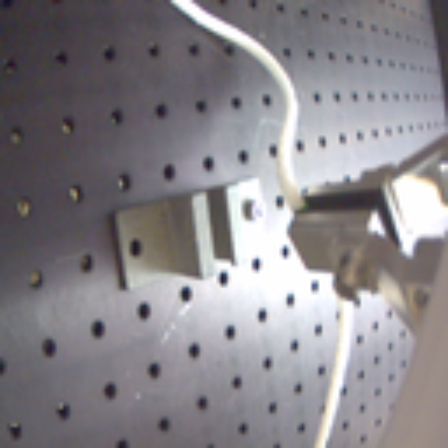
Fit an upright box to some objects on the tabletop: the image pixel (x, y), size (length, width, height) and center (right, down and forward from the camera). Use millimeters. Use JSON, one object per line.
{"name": "metal bracket", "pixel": [187, 236], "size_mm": [85, 30, 29], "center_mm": [-9, 2, 183]}

